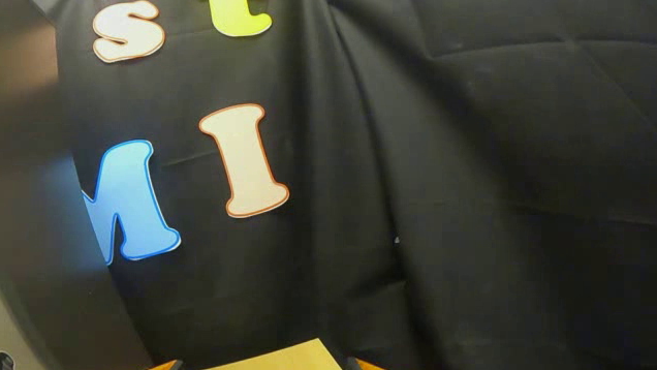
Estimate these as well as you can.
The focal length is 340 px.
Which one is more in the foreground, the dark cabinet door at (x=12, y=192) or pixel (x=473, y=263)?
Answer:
That would be the dark cabinet door at (x=12, y=192).
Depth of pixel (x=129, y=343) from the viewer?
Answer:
Roughly 44.7 cm.
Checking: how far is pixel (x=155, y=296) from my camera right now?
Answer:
67.3 cm.
